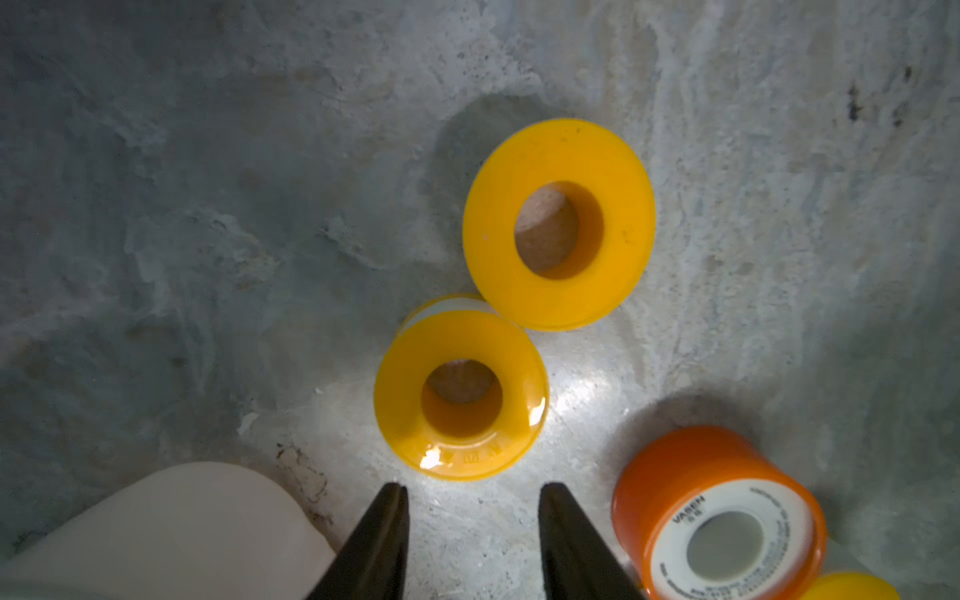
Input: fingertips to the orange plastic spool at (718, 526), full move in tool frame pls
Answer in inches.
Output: It's 3.8 inches to the right, 1.8 inches down and 0.8 inches forward in the gripper's frame.
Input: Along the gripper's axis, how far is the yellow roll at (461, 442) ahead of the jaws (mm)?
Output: That'd be 23 millimeters.
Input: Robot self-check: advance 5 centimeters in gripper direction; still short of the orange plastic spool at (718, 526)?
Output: no
